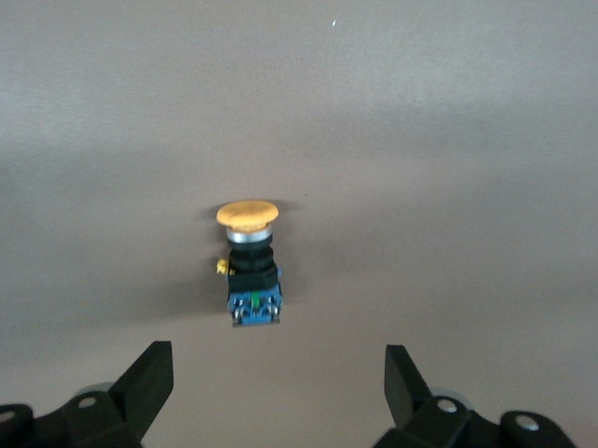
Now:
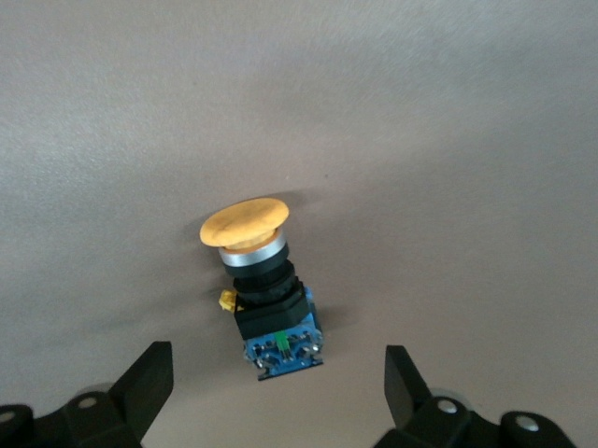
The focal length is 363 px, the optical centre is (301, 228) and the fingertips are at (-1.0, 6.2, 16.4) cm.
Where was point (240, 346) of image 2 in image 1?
[224, 298]
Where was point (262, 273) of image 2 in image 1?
[252, 250]
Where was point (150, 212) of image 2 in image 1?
[178, 195]
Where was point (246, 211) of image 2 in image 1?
[251, 207]
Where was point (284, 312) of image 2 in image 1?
[261, 279]
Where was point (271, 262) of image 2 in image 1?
[260, 244]
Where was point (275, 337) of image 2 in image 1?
[251, 295]
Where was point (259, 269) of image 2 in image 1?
[251, 246]
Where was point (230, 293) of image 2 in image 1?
[225, 261]
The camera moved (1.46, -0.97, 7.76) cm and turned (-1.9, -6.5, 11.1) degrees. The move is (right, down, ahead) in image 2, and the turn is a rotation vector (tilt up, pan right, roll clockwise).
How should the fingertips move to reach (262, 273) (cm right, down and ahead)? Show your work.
In image 1: (252, 250)
Lens distortion: small
With the camera's turn undone = (252, 250) rotated by (1.9, 6.5, -11.1) degrees = (297, 243)
Parallax in x = 297 − 262 = 35 px
Pixels from centre = 297 − 301 = -4 px
Depth = (focal length × move right − pixels from centre × move ahead) ÷ parallax = (363 × 1.46 − (-4) × 7.76) ÷ 35 = (529.98 − (-31.04)) ÷ 35 = 561.02 ÷ 35 = 16.0 cm
Right of the camera = (x − centre x) × depth ÷ focal length = (262 − 301) × 16.0 ÷ 363 = -1.7 cm
Down from the camera = (y − centre y) × depth ÷ focal length = (273 − 228) × 16.0 ÷ 363 = 2.0 cm
From the fingertips = (right, down, depth) − fingertips = (-1.7, 2.0, 16.0) − (-1.0, 6.2, 16.4) = (-0.7, -4.2, -0.4) cm
Would closing now pinch that exact spot? no
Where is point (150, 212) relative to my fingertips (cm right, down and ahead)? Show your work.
In image 1: (178, 195)
Lens distortion: small
With the camera's turn undone = (178, 195) rotated by (1.9, 6.5, -11.1) degrees = (217, 204)
Parallax in x = 217 − 150 = 67 px
Pixels from centre = 217 − 301 = -84 px
Depth = (focal length × move right − pixels from centre × move ahead) ÷ parallax = (363 × 1.46 − (-84) × 7.76) ÷ 67 = (529.98 − (-651.84)) ÷ 67 = 1181.82 ÷ 67 = 17.6 cm
Right of the camera = (x − centre x) × depth ÷ focal length = (150 − 301) × 17.6 ÷ 363 = -7.3 cm
Down from the camera = (y − centre y) × depth ÷ focal length = (212 − 228) × 17.6 ÷ 363 = -0.8 cm
From the fingertips = (right, down, depth) − fingertips = (-7.3, -0.8, 17.6) − (-1.0, 6.2, 16.4) = (-6.3, -7.0, 1.2) cm
Would closing now pinch that exact spot? no
